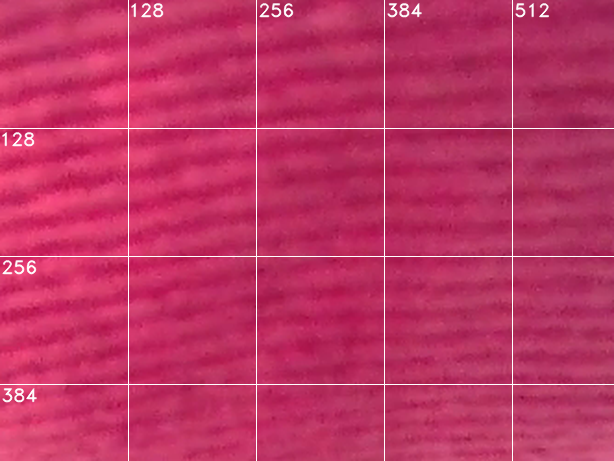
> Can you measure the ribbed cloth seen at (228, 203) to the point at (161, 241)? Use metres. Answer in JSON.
{"answer_m": 0.007}
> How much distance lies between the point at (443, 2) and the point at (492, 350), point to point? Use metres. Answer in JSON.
{"answer_m": 0.032}
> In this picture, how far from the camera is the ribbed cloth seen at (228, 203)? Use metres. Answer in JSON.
{"answer_m": 0.059}
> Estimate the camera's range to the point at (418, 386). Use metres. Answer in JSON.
{"answer_m": 0.071}
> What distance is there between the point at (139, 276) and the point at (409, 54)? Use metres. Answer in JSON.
{"answer_m": 0.028}
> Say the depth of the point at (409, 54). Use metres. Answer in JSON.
{"answer_m": 0.055}
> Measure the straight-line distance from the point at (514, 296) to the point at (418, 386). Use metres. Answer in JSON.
{"answer_m": 0.013}
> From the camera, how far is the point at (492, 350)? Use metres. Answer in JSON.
{"answer_m": 0.069}
